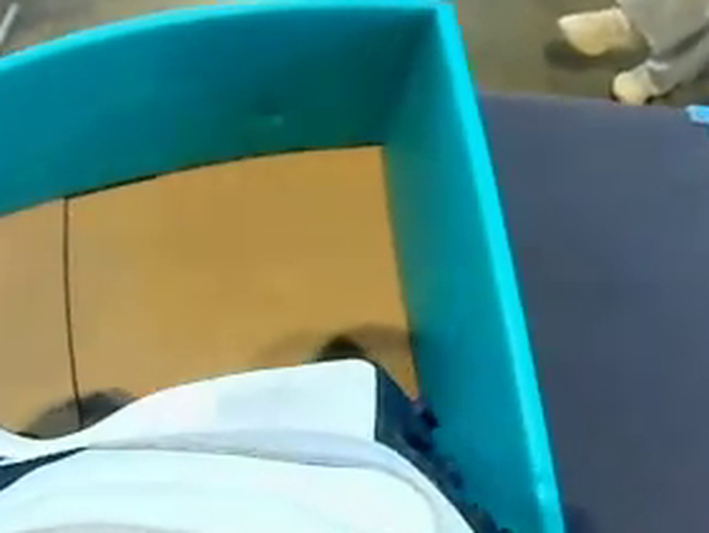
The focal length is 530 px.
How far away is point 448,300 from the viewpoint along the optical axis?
23.8 centimetres

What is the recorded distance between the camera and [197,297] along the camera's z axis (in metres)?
0.306

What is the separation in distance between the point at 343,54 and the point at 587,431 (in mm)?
275

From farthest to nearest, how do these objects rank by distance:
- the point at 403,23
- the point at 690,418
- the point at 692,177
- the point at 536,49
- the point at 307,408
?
the point at 536,49
the point at 692,177
the point at 690,418
the point at 403,23
the point at 307,408

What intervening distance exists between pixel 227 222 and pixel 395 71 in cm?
13.2

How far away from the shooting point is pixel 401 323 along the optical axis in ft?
1.030

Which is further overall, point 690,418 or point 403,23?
point 690,418

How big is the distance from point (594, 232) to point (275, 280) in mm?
224

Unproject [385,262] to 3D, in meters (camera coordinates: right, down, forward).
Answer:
(0.019, -0.002, 0.323)

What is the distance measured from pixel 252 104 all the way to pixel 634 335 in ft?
0.965

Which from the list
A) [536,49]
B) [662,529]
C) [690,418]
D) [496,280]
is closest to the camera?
[496,280]

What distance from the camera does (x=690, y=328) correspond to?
0.342 metres

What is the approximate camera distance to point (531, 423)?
0.563ft

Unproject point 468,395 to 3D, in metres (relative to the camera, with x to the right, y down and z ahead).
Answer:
(0.050, 0.057, 0.226)

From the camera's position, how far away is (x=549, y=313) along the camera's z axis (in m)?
0.333

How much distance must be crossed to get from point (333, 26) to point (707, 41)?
1.342 meters

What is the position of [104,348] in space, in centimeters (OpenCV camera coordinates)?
(-15.3, 4.1, 29.2)

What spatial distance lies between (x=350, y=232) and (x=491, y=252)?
0.488 ft

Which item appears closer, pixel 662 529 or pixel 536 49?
pixel 662 529

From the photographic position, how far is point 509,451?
0.186 m

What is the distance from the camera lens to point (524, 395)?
0.174 meters

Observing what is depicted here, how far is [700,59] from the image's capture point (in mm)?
1154

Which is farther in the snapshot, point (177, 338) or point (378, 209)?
point (378, 209)
